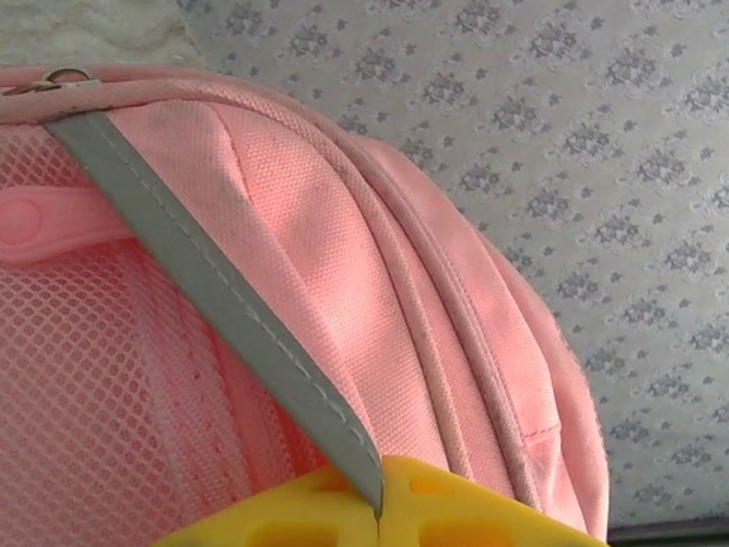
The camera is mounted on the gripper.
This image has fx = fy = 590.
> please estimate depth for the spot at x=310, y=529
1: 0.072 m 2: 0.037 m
1
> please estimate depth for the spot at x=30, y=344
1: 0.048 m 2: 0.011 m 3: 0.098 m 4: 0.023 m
3
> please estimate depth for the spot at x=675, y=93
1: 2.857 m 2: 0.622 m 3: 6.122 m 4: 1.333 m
2
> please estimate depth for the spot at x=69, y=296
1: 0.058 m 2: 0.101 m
2
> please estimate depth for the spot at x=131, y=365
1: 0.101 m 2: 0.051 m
1
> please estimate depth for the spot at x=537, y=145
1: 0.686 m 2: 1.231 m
1
